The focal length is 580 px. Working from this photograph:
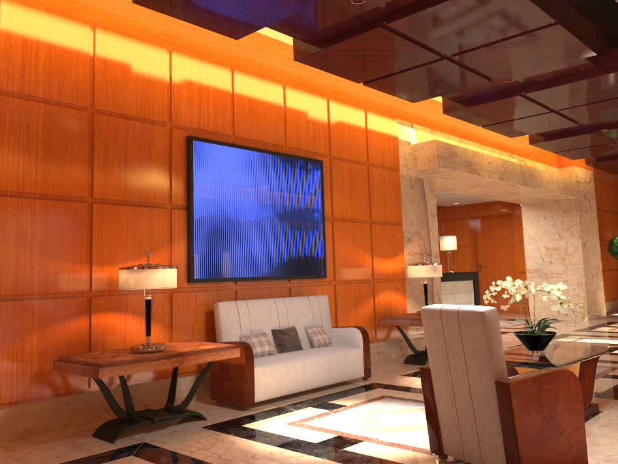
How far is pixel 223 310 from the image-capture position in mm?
5612

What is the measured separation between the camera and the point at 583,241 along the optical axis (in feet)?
43.6

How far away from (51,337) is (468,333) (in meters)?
3.26

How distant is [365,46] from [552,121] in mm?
4228

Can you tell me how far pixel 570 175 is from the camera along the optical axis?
43.7ft

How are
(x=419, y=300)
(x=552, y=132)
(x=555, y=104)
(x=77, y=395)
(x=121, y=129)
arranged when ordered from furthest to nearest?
(x=552, y=132)
(x=419, y=300)
(x=555, y=104)
(x=121, y=129)
(x=77, y=395)

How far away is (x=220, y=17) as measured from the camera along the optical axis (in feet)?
15.3

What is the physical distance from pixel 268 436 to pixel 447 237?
9.53m

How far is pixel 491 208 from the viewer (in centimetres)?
1601

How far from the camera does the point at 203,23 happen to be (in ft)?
15.6

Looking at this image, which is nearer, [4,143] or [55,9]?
[4,143]

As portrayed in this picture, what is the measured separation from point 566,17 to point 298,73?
312cm

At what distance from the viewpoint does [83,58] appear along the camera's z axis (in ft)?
16.4

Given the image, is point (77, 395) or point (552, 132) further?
point (552, 132)

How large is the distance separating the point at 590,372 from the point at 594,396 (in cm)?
70

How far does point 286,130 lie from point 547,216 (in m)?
9.07

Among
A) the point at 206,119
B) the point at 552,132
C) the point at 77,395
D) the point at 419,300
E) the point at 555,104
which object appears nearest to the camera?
the point at 77,395

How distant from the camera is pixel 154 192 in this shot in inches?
214

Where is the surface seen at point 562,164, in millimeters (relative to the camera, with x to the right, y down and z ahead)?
(5900, -1580, 13426)

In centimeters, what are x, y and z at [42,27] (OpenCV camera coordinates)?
(-222, -171, 474)

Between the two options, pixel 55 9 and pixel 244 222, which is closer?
pixel 55 9

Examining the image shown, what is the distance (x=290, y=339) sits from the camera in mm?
5988

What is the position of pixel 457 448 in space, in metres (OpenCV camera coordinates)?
(0.88, 1.28, 3.49)
